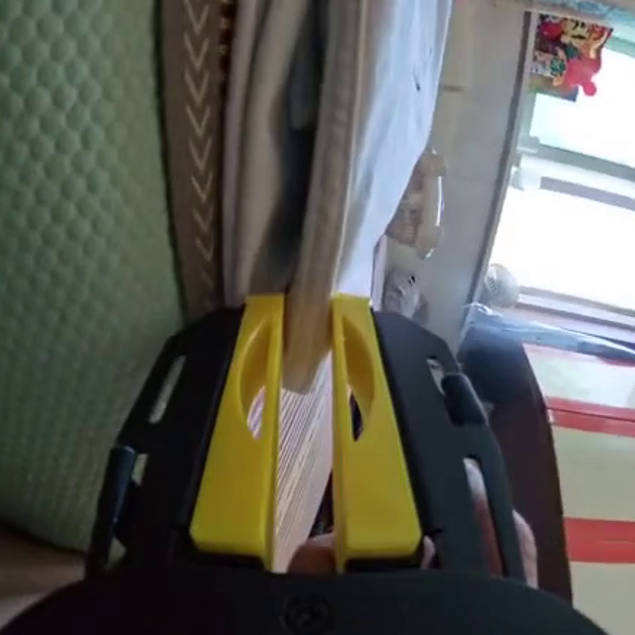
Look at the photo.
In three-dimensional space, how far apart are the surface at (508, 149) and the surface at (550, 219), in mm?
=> Approx. 865 mm
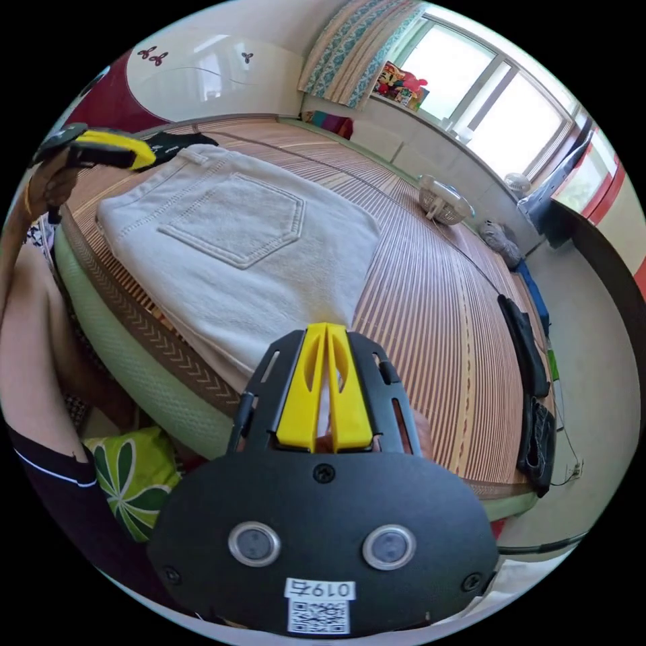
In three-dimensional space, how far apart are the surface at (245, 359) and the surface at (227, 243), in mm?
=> Approx. 208 mm
